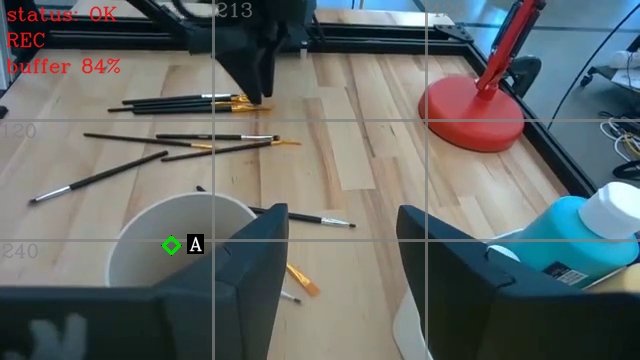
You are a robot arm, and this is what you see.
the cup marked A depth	22 centimeters.
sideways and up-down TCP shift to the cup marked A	Left 11 centimeters; down 6 centimeters.
